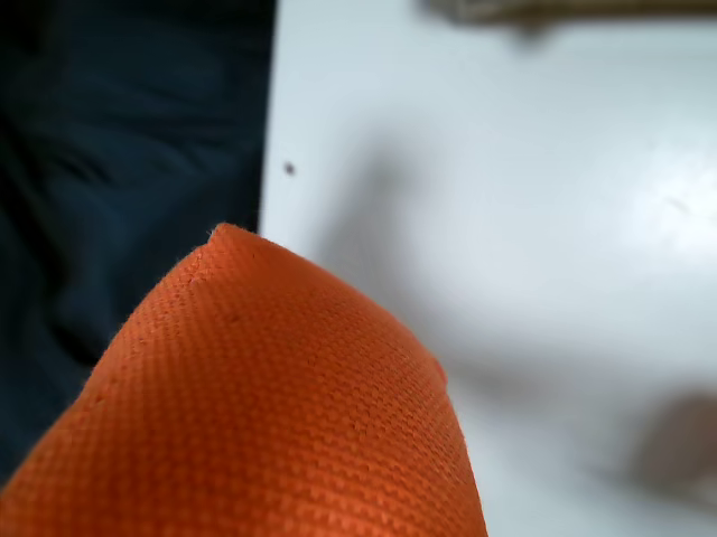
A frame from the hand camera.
How much distance lies between the point at 705,410 and the point at 29,99, point to point? Give it in m. Answer in JSON.

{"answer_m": 0.560}

How much distance lies between the point at 113,252 and the point at 22,261, point to point? Give it in m. Answer in JSON.

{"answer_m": 0.130}

How much distance lies between the point at 399,282 and the point at 61,94, point to point? Give it in m. Answer in JSON.

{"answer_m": 0.343}

which of the point at 705,410 and the point at 29,99 does the camera see from farther away
Answer in JSON.

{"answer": "point at 29,99"}

From this vantage point, how far off is the point at 155,234? Give it in m. Answer in JSON.

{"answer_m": 0.350}

The point at 399,282 and the point at 113,252: which is further from the camera? Answer in JSON.

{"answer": "point at 113,252"}

What's the camera's distance to the point at 61,94? Give it in m. Answer in JSON.

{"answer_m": 0.341}

Where along the depth axis is the point at 22,261, counting from the camera? Give it in m. Answer in JSON.

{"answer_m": 0.410}

